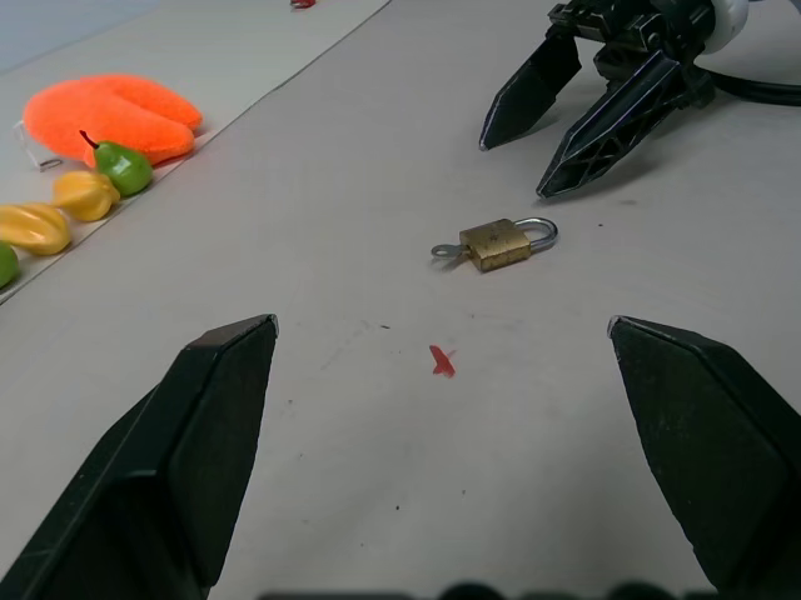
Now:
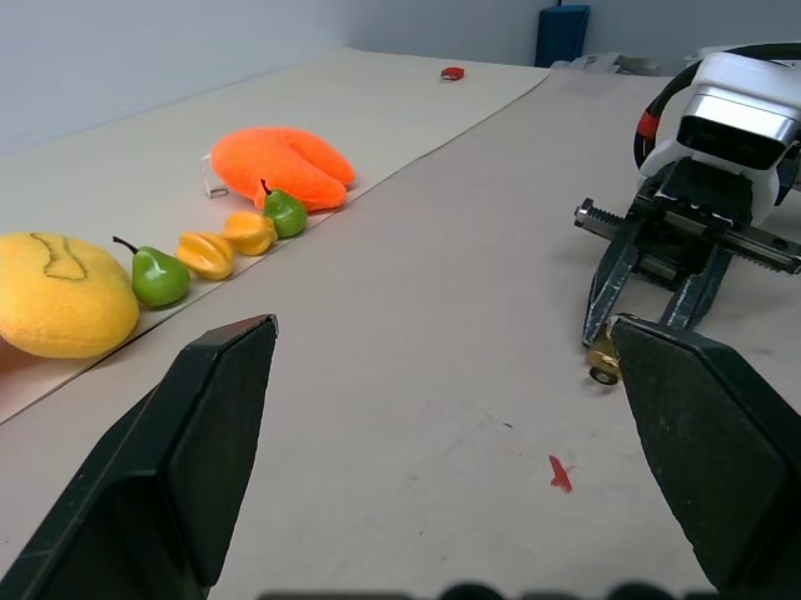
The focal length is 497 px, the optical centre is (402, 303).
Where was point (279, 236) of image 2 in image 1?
[122, 195]
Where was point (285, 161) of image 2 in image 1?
[112, 110]
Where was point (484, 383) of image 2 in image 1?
[358, 291]
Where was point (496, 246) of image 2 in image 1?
[360, 159]
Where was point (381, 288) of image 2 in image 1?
[241, 223]
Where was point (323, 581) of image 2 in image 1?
hidden
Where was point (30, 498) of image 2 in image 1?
out of view
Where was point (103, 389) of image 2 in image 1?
out of view
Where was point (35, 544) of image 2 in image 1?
on the gripper
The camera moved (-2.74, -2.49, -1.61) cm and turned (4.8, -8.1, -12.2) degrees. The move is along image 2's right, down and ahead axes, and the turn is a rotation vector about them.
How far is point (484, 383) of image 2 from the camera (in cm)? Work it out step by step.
Same point in image 1: (358, 291)
Lens distortion: small
With the camera's turn undone = (358, 291) rotated by (-4.8, 8.1, 12.2) degrees = (427, 331)
Disparity in x = 427 - 484 = -57 px
Pixels from centre = 427 - 402 = 25 px
Depth = (focal length · move right - pixels from centre · move ahead) / disparity = (497 · (-2.74) - 25 · (-1.61)) / (-57) = (-1361.78 - (-40.25)) / (-57) = -1321.53 / (-57) = 23.2 cm
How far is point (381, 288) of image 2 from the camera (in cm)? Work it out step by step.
Same point in image 1: (241, 223)
Lens distortion: small
With the camera's turn undone = (241, 223) rotated by (-4.8, 8.1, 12.2) degrees = (332, 243)
Disparity in x = 332 - 381 = -49 px
Pixels from centre = 332 - 402 = -70 px
Depth = (focal length · move right - pixels from centre · move ahead) / disparity = (497 · (-2.74) - (-70) · (-1.61)) / (-49) = (-1361.78 - 112.7) / (-49) = -1474.48 / (-49) = 30.1 cm
